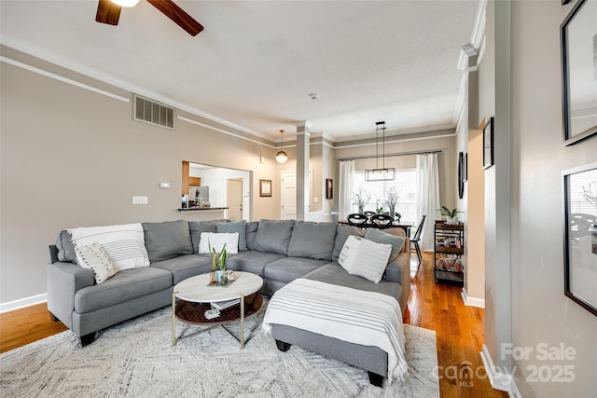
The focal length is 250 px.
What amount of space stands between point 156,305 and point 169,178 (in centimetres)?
243

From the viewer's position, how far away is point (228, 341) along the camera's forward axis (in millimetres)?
2168

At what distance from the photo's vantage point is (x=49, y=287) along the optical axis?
8.07ft

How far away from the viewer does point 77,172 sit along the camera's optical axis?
331 cm

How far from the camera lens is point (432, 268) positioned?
4.54 m

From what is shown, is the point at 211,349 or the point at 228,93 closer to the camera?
the point at 211,349

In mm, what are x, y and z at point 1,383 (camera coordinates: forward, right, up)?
(1691, -1975, -1228)

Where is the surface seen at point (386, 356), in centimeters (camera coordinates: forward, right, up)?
(160, 55, -99)

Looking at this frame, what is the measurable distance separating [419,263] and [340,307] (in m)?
3.52

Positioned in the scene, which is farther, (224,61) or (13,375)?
(224,61)

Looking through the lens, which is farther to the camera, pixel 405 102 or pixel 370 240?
pixel 405 102

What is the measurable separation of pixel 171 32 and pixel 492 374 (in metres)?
4.01

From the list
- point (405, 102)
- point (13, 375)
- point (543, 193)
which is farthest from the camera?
point (405, 102)

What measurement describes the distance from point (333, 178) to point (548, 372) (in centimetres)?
616

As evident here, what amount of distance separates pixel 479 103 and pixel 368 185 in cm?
406

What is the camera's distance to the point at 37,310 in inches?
111

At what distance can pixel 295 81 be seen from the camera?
3.70m

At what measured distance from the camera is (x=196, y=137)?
4.88 m

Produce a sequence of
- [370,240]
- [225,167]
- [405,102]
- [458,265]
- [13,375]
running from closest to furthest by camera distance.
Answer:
[13,375] < [370,240] < [458,265] < [405,102] < [225,167]

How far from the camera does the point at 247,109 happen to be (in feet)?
15.9

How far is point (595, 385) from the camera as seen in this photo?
0.86 metres

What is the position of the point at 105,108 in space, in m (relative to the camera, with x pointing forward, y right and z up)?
(3.58, -2.71, 1.27)

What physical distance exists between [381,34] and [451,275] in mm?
3311
